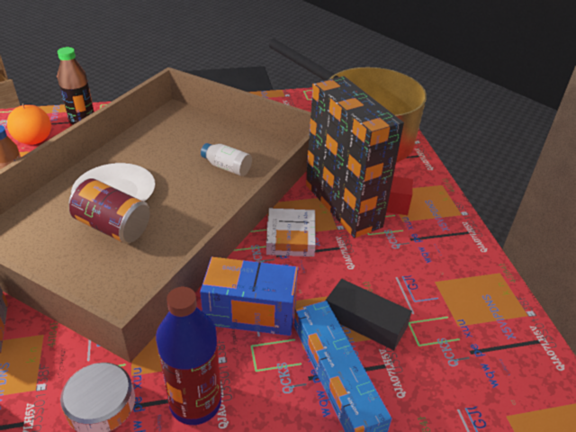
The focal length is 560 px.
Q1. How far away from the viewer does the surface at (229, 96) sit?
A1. 1198 mm

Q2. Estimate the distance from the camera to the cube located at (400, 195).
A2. 987 mm

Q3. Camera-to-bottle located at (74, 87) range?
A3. 1114 mm

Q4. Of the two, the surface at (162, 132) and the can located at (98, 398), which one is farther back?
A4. The surface at (162, 132)

